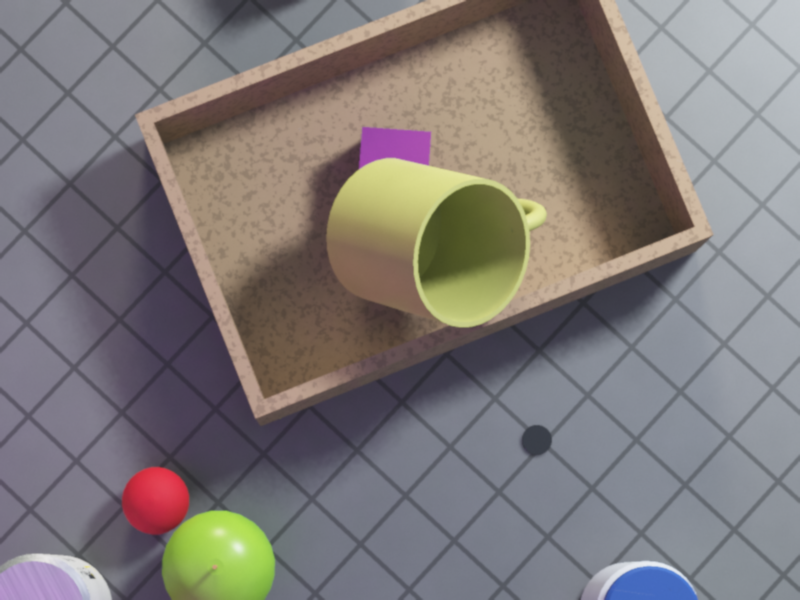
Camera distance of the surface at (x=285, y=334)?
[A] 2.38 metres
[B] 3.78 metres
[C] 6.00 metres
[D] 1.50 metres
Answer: D
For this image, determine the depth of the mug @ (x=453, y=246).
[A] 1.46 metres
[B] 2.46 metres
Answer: A
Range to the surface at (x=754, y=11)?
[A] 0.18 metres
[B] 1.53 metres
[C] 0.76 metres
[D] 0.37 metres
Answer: B
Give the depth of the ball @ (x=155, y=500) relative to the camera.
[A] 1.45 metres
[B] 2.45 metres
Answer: A
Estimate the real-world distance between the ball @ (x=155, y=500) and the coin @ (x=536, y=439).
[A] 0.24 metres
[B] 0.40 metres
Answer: A
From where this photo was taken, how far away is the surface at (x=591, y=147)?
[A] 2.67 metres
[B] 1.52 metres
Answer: B
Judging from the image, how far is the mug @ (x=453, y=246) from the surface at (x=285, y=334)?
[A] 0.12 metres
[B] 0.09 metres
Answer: A
